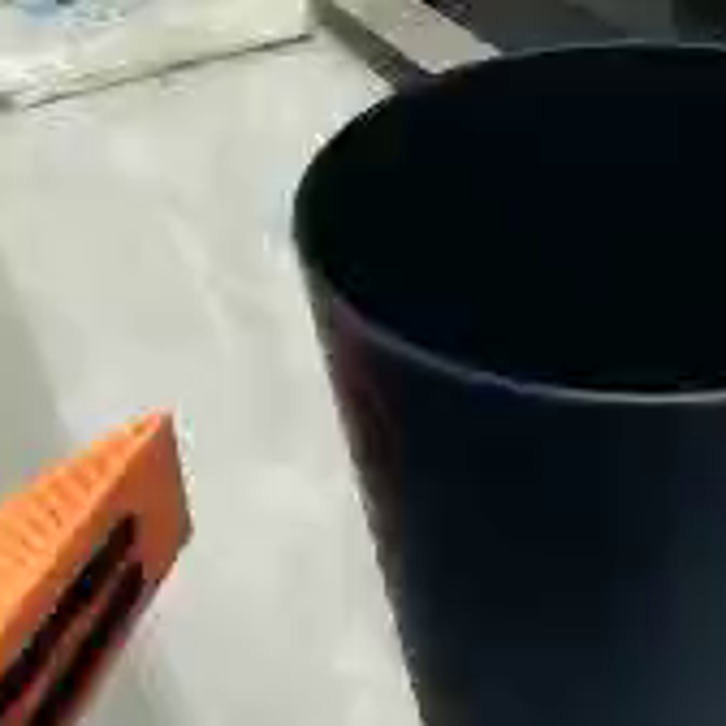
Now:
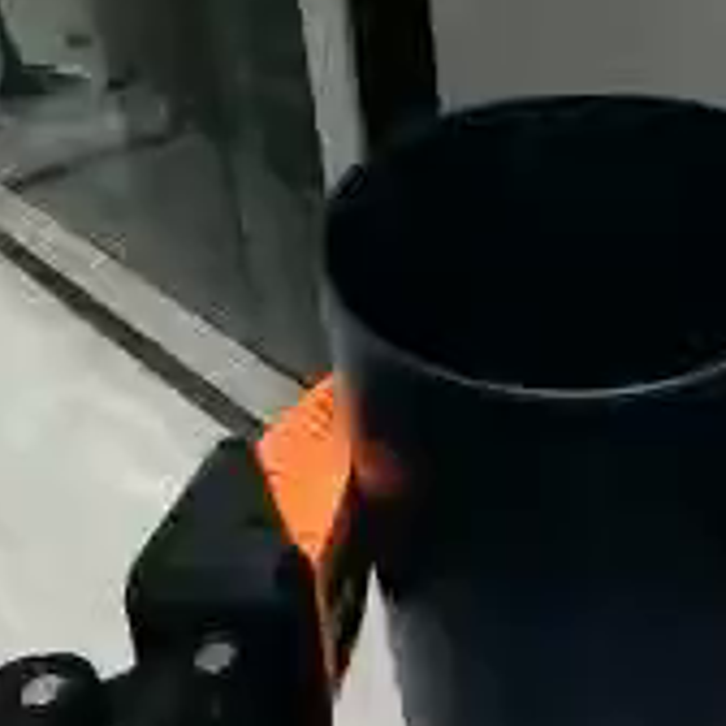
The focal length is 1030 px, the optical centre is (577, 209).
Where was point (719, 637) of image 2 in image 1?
moved
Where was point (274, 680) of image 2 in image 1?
on the gripper
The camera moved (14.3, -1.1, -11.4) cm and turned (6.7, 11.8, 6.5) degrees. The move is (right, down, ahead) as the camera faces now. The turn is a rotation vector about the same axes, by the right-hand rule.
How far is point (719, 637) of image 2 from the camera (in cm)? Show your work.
Same point in image 1: it moved, so can't triangulate
Depth ≈ 13.8 cm
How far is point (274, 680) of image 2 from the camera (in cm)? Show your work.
Same point in image 1: it moves with the camera, so can't triangulate
Depth ≈ 12.5 cm
